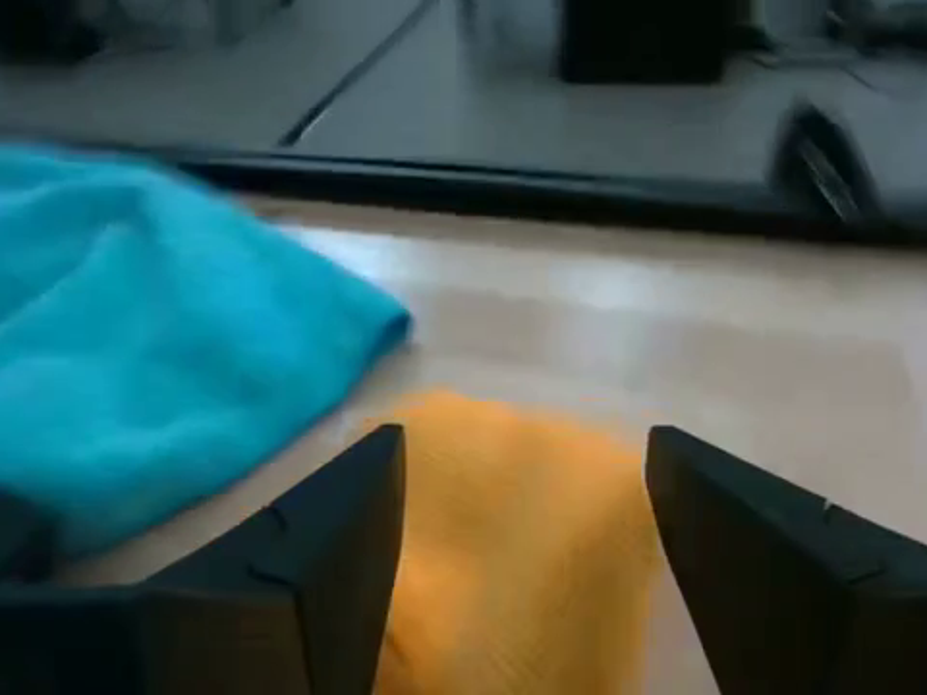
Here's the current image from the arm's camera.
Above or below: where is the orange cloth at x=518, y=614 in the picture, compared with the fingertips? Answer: Below.
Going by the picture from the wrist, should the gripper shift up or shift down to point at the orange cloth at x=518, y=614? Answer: down
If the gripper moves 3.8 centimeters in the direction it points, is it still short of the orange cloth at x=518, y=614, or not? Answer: No.
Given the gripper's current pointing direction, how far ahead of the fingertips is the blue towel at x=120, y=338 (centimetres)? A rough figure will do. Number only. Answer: 13
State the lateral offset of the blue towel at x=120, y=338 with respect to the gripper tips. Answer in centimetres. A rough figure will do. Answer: left: 15
